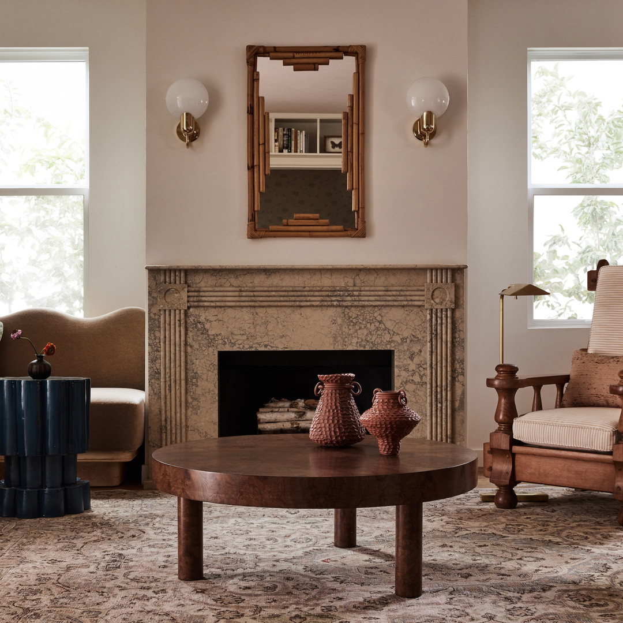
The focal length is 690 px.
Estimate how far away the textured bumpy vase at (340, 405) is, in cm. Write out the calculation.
Edge pixels: (337, 374), (337, 446)
True size ~ 24.7 cm
Apparent size = 446 - 374 = 72 px
Distance = focal length * true size / apparent size = 690 * 24.7 / 72 = 236.7 cm
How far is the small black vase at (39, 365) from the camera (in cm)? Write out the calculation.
Edge pixels: (40, 355), (39, 379)
True size ~ 11.1 cm
Apparent size = sqrt((40 - 39)**2 + (379 - 355)**2) = 24 px
Distance = focal length * true size / apparent size = 690 * 11.1 / 24 = 319.1 cm
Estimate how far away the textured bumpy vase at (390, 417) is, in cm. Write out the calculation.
Edge pixels: (375, 388), (396, 454)
True size ~ 21.8 cm
Apparent size = sqrt((396 - 375)**2 + (454 - 388)**2) = 69 px
Distance = focal length * true size / apparent size = 690 * 21.8 / 69 = 218.0 cm
